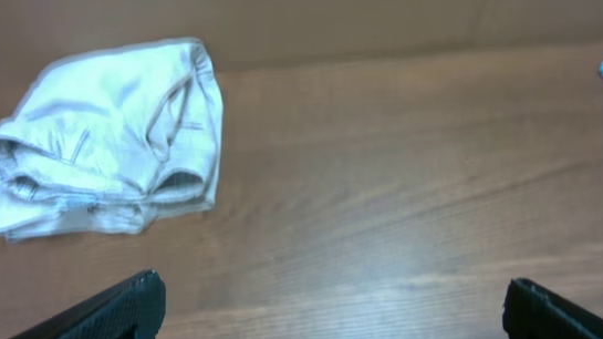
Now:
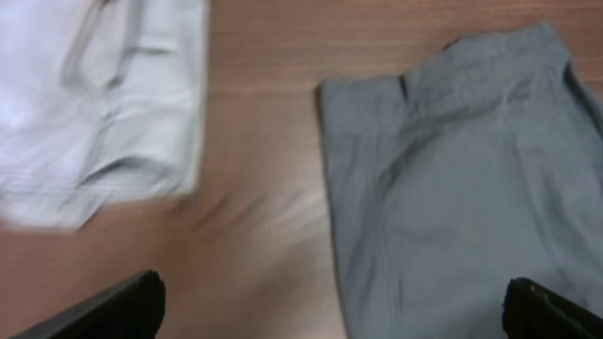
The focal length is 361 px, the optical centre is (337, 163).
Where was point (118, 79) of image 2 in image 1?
[172, 138]
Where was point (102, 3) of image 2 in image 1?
[166, 98]
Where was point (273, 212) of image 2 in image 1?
[266, 215]
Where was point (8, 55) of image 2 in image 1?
[113, 134]
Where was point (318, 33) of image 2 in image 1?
[291, 113]
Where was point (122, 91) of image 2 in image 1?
[174, 142]
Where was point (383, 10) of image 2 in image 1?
[331, 97]
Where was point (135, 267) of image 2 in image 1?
[173, 256]
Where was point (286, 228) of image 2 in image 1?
[275, 225]
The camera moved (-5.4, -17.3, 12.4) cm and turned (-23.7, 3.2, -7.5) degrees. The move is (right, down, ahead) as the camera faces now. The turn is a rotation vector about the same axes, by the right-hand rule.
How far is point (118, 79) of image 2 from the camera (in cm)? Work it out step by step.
In image 1: (172, 138)
Lens distortion: small
Without the rotation = (172, 138) rotated by (23.7, -3.2, 7.5) degrees = (137, -58)
Shift in y = -58 - 79 = -137 px
Pixels from centre = -58 - 163 = -221 px
Depth = (focal length * move down - pixels from centre * move ahead) / shift = (361 * (-17.3) - (-221) * 12.4) / (-137) = (-6245.3 - (-2740.4)) / (-137) = -3504.9 / (-137) = 25.6 cm
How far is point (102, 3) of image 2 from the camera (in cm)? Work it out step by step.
In image 1: (166, 98)
Lens distortion: small
Without the rotation = (166, 98) rotated by (23.7, -3.2, 7.5) degrees = (125, -116)
Shift in y = -116 - 3 = -119 px
Pixels from centre = -116 - 163 = -279 px
Depth = (focal length * move down - pixels from centre * move ahead) / shift = (361 * (-17.3) - (-279) * 12.4) / (-119) = (-6245.3 - (-3459.6)) / (-119) = -2785.7 / (-119) = 23.4 cm
